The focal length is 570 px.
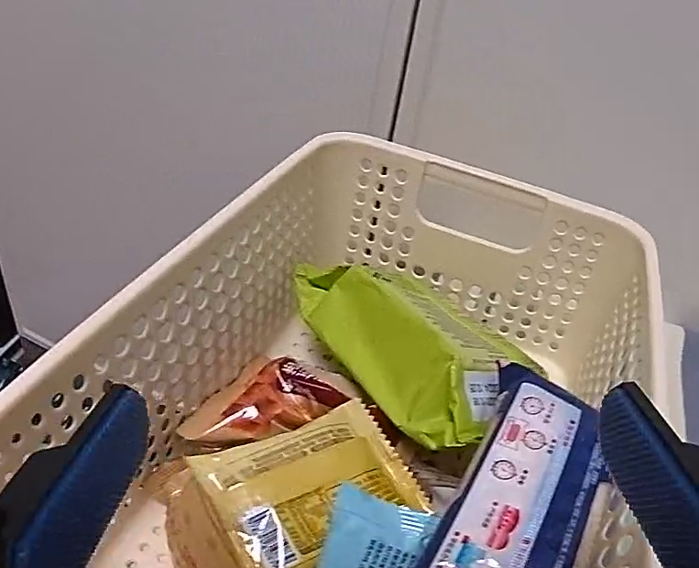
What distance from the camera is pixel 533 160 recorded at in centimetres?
35.0

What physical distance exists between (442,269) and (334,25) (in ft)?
0.563

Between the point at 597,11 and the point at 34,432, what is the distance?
0.347 m

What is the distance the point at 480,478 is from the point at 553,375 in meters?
0.181

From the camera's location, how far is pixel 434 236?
0.316m

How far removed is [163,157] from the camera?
43.6cm

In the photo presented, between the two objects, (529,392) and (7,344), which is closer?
(529,392)

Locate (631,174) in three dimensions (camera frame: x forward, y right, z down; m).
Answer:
(0.333, 0.186, -0.069)

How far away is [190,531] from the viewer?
185mm

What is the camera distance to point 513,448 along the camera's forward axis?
16.9 cm

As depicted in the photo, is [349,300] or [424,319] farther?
[349,300]

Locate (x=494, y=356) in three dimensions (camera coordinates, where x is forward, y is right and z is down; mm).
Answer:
(223, 58, 30)

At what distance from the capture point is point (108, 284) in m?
0.547

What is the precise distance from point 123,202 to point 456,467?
38.8 centimetres

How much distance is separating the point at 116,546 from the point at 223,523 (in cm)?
8.0

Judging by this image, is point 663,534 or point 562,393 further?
point 562,393

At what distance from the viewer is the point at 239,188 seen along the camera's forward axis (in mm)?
432

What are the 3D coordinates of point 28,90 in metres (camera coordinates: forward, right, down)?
(0.441, -0.301, -0.173)

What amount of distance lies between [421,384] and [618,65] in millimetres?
232

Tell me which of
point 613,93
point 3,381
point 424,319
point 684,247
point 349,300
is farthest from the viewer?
point 3,381

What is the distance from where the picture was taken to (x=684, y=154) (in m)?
0.313

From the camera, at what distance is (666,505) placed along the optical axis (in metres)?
0.078

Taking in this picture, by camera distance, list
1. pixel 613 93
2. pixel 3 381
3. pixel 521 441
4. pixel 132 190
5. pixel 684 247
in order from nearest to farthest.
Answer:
pixel 521 441 → pixel 613 93 → pixel 684 247 → pixel 132 190 → pixel 3 381
